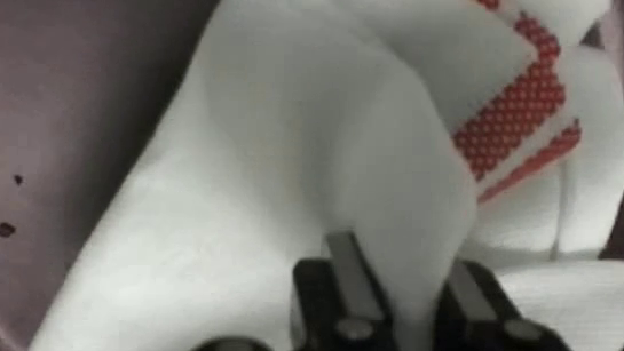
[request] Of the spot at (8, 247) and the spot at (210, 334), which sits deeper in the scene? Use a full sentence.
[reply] Comparing the spot at (210, 334) and the spot at (8, 247), the more distant object is the spot at (8, 247).
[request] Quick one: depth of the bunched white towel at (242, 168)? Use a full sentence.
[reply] The camera's distance to the bunched white towel at (242, 168) comes out to 16.6 cm.
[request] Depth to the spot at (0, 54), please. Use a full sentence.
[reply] The spot at (0, 54) sits 25.9 cm from the camera.
